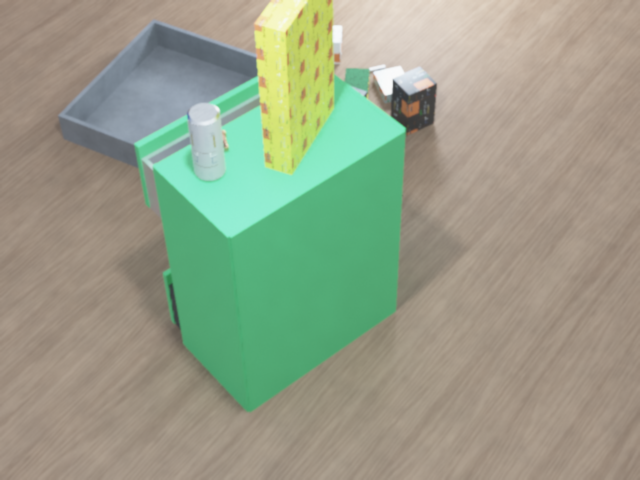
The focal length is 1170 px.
- Is the point at (139,122) or is the can seen at (206,141) the farther one from the camera? Format: JSON
- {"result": "point at (139,122)"}
- Checking: how far is the box seen at (294,77) from my camera right now in metres? Format: JSON
- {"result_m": 1.83}
- Which is closer to the camera if you compare the point at (198,329) and the point at (135,211)? Format: JSON
- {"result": "point at (198,329)"}
- What is the direct line distance between the can seen at (206,141) and the point at (135,211) in metres? Format: JSON
- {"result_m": 0.77}
- what is distance of the point at (267,271) to the camera
Measure in metres. Format: JSON
- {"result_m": 2.00}
- Straight-line distance, the box seen at (294,77) to the point at (23,105) in metres? Format: JSON
- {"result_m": 1.23}
